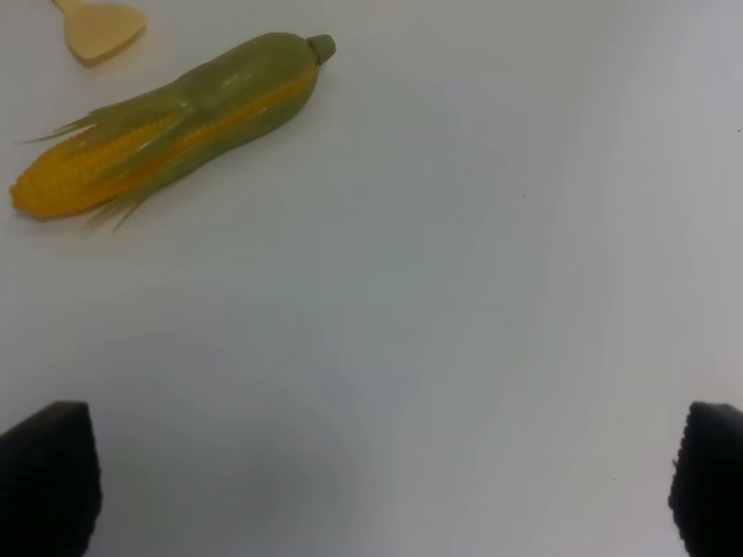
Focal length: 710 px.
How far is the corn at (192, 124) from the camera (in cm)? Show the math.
Actual size: about 20.7 cm
Edges: (18, 211), (332, 55)
Size in the image = sqrt((332 - 18)^2 + (211 - 55)^2) = 351 px
Depth = focal length * actual size / size in the image = 710 * 20.7 / 351 = 41.9 cm
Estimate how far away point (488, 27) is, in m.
0.485
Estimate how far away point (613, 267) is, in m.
0.401
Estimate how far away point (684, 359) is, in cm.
37.7
